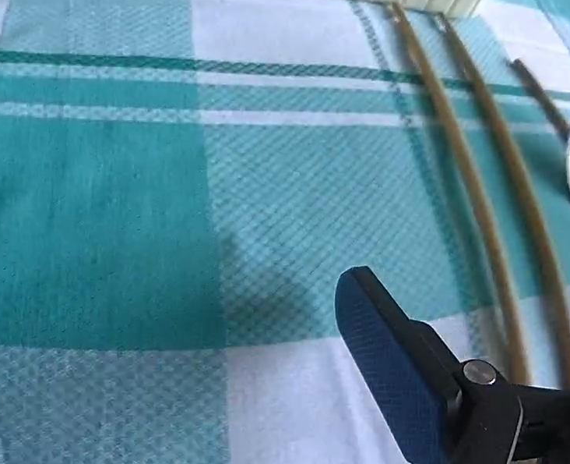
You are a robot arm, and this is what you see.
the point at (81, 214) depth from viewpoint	12 centimeters
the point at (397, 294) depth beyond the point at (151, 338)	3 centimeters
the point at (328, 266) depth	14 centimeters
